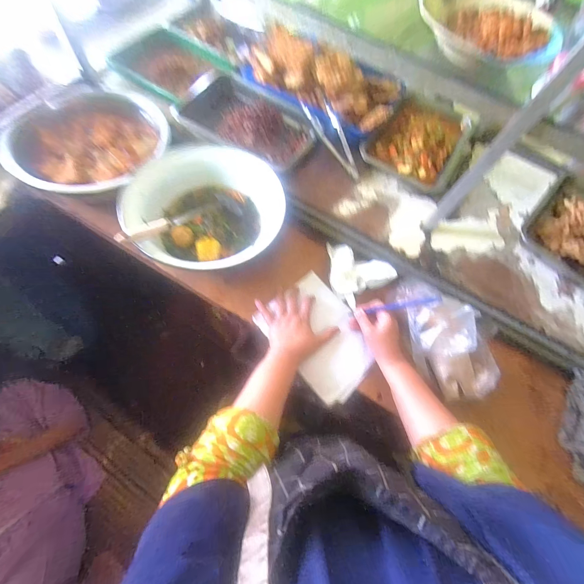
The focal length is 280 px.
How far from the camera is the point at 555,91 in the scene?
0.349m

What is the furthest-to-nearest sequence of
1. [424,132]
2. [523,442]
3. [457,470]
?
[424,132]
[523,442]
[457,470]

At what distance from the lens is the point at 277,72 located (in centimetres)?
66.3

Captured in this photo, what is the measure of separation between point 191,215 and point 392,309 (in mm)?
443

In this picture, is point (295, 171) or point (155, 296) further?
point (155, 296)

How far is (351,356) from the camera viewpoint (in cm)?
52.3

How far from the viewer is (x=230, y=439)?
1.122 feet

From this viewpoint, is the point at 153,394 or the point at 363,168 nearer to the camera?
the point at 363,168

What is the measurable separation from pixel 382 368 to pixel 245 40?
3.260ft

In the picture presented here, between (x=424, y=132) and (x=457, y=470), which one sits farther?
(x=424, y=132)

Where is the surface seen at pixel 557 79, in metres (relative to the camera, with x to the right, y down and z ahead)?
(0.324, -0.258, 0.342)

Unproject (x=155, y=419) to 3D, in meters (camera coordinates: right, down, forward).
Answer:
(-0.506, 0.475, 1.044)

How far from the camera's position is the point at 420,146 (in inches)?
25.07

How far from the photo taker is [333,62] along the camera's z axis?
623 millimetres

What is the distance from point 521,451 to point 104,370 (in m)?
1.170

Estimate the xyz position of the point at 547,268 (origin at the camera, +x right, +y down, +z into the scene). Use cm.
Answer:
(54.1, -5.0, 59.4)

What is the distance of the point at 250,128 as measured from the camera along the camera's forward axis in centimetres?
61.7

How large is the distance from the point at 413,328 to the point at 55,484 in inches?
38.50

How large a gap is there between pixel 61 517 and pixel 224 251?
802 millimetres

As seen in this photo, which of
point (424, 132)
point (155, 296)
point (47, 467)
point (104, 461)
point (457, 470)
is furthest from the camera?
point (155, 296)

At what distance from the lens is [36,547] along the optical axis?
2.136 feet

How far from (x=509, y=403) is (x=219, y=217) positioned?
0.679 meters

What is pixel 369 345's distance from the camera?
499mm
